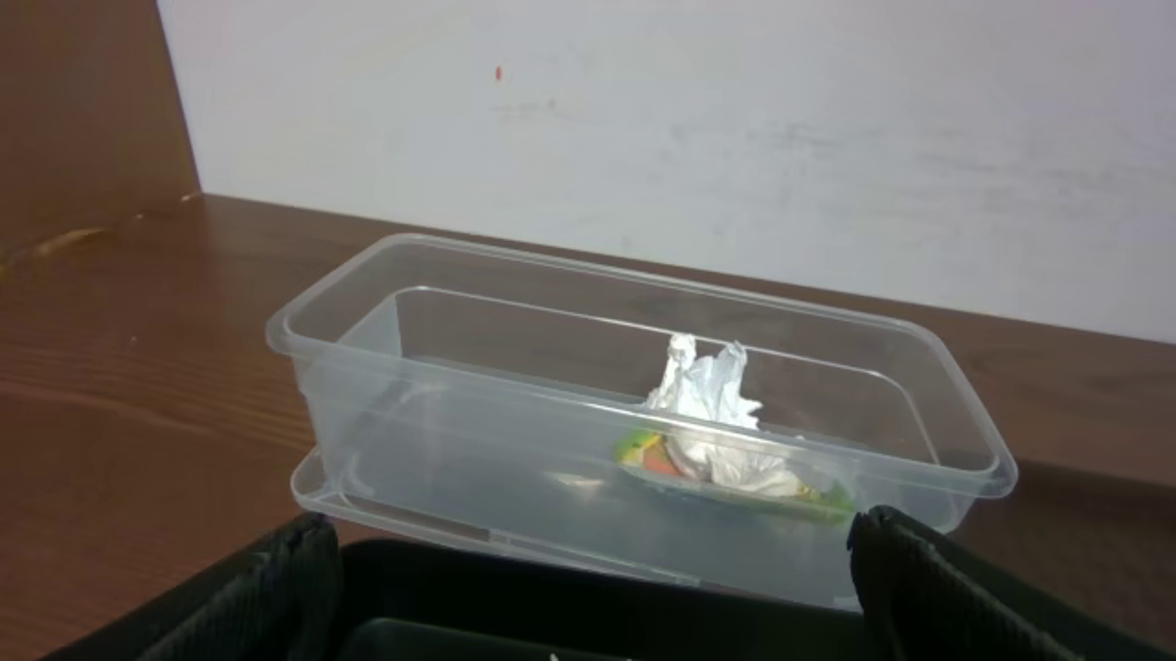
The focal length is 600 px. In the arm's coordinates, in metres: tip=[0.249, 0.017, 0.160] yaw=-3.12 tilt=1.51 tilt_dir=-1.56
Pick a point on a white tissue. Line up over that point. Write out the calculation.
White tissue: at (695, 393)
Going straight down, the gripper lands: below the picture
Gap right in the picture ≈ 0.074 m
Gap up in the picture ≈ 0.208 m
Picture right, in the arm's axes = (cos(yaw), sin(yaw)) = (cos(-3.12), sin(-3.12)) = (-1.000, -0.022)
Picture up, in the arm's axes = (-sin(yaw), cos(yaw)) = (0.022, -1.000)
Move = gap right × picture right + gap up × picture up = 0.074 × (-1.000, -0.022) + 0.208 × (0.022, -1.000) = (-0.069, -0.210) m
New position = tip + move = (0.249, 0.017) + (-0.069, -0.210) = (0.180, -0.193) m
Distance to move = √((-0.069)² + (-0.210)²) = 0.221 m
Lined up to begin with (within 0.02 m)? 0.221 ≥ 0.02, so no
